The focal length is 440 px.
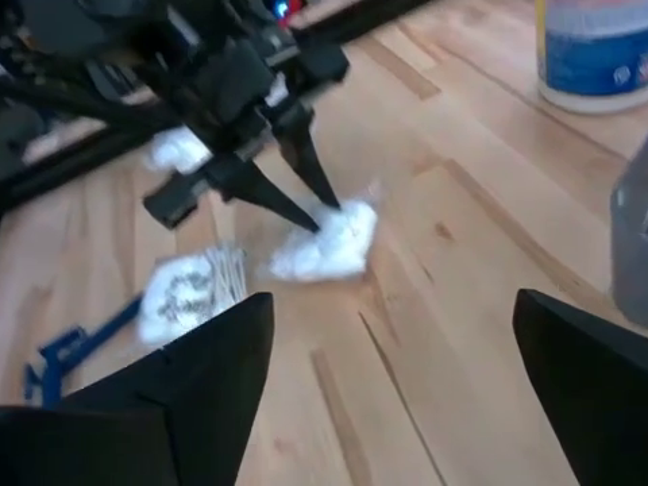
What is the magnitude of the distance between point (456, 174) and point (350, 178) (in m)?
0.098

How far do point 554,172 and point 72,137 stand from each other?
2.125 feet

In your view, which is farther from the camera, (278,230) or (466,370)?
(278,230)

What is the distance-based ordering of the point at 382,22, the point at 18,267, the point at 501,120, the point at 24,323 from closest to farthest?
the point at 501,120 → the point at 24,323 → the point at 18,267 → the point at 382,22

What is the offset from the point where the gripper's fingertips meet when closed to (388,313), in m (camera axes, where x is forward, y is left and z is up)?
(0.192, -0.024, -0.030)

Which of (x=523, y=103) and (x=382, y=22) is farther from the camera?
(x=382, y=22)

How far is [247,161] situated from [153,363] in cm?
25.5

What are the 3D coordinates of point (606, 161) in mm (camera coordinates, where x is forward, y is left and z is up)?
(312, -213, 62)

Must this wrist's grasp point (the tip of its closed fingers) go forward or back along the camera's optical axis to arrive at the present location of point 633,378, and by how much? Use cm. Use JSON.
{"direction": "back", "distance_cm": 4.4}

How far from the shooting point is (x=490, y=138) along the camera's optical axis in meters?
0.374

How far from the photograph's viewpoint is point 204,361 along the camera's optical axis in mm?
72

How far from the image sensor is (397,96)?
46.6 centimetres

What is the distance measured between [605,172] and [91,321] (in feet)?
1.446

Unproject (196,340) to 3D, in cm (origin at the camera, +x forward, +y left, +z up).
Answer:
(7.9, 2.2, -1.7)

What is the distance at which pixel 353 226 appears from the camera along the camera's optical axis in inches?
13.30

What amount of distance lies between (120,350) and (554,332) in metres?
0.360

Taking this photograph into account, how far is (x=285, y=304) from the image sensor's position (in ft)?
1.110

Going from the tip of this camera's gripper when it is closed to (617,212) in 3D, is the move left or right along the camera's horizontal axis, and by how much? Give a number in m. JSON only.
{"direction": "right", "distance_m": 0.119}

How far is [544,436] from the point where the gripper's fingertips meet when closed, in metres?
0.167

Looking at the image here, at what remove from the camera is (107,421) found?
0.162 feet

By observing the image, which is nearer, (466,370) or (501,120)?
(466,370)

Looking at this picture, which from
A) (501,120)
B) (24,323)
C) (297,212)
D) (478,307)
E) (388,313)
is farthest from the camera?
(24,323)

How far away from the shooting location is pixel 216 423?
2.96 inches

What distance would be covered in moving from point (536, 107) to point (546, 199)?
4.54 inches

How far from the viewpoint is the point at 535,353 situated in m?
0.093

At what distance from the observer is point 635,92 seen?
0.322 m

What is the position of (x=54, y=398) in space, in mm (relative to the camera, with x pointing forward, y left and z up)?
(349, 202, -118)
